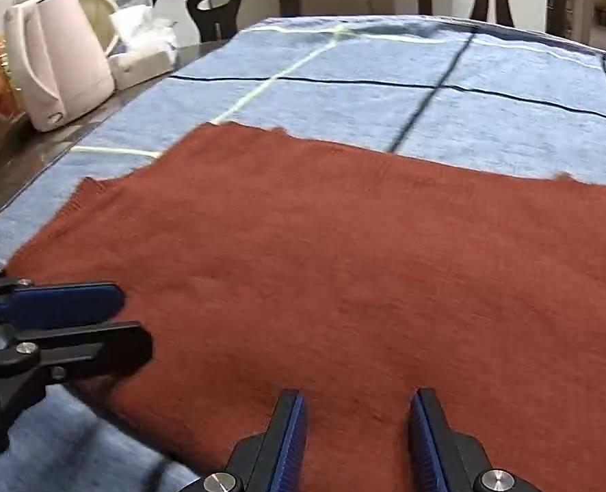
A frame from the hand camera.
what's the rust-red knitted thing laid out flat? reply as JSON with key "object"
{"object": "sweater"}
What's the distance to the kettle at (59, 57) from the camera position (mm)?
The camera is 482 mm from the kettle at (59, 57).
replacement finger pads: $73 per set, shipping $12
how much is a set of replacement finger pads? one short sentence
A set of replacement finger pads costs $73.
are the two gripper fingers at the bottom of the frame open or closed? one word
Open
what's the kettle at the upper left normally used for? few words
boiling water
From the camera's point of view, is point (549, 156) more than 170 mm away? Write 1 for yes and 0 for no.
1
